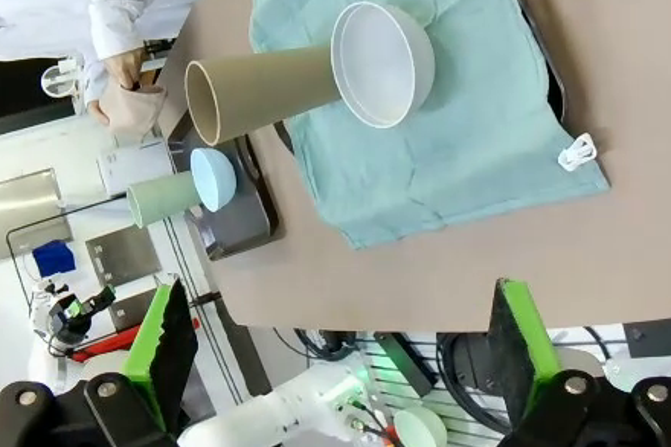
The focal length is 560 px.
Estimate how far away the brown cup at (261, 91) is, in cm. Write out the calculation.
Real size ≈ 7.3 cm
Endpoints: (253, 54), (269, 124)
Size in pixels = √((269 − 253)² + (124 − 54)²) = 72 px
Distance from the camera = focal length × real size / size in pixels = 560 × 7.3 / 72 = 56.8 cm
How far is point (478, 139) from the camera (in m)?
0.465
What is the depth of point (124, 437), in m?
0.084
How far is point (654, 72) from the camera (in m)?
0.335
